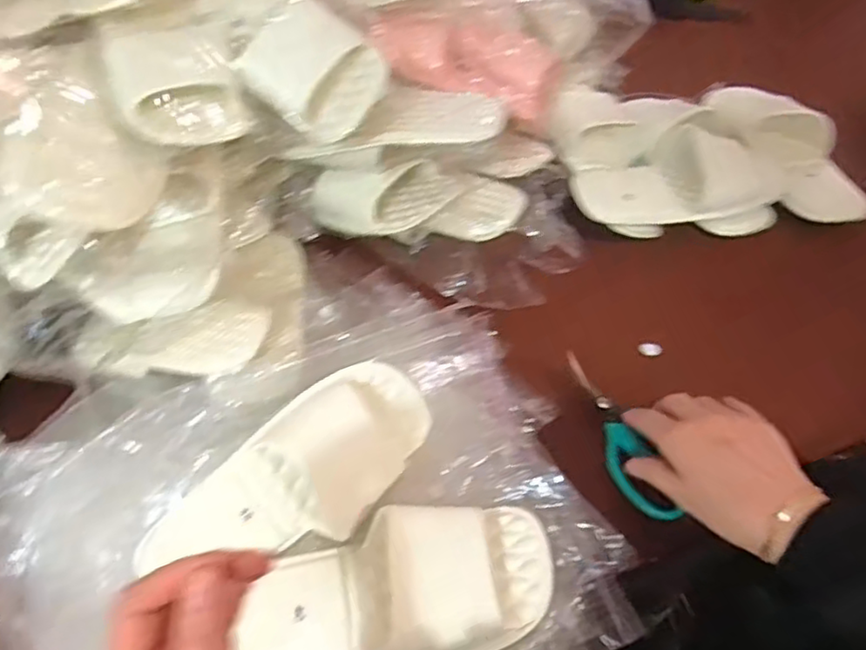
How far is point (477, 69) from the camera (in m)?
0.626
